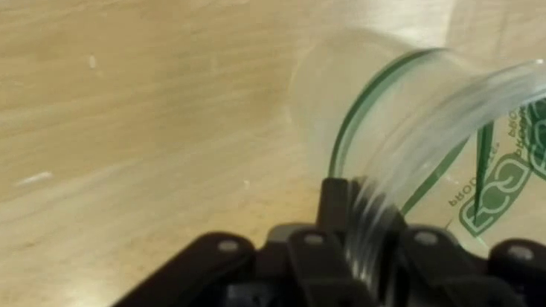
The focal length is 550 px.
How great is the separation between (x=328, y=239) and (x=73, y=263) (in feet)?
0.614

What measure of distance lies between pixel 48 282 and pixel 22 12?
0.428ft

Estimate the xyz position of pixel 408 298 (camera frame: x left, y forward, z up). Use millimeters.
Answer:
(-30, 120, -32)

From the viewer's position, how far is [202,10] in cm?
26.0

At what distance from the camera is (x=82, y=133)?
0.256 meters

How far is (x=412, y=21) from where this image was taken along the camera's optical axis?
0.963ft

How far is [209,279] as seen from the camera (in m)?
0.109

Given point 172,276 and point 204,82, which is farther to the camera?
point 204,82

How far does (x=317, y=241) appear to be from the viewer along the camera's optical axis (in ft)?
0.416

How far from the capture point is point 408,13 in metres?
0.292

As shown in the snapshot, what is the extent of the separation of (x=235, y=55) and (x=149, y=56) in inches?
1.62

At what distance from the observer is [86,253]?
0.272 meters

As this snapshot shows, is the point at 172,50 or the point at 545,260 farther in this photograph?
the point at 172,50

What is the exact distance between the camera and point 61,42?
0.800ft

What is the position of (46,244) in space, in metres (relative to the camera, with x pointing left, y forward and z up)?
(0.113, 0.264, -0.045)

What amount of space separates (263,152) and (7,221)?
13.1 centimetres

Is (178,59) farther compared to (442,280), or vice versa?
(178,59)

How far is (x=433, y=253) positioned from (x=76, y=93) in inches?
7.40

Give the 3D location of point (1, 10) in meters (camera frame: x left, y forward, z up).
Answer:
(0.115, 0.233, 0.061)

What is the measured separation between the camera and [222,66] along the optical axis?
269mm

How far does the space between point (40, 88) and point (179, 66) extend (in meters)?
0.064
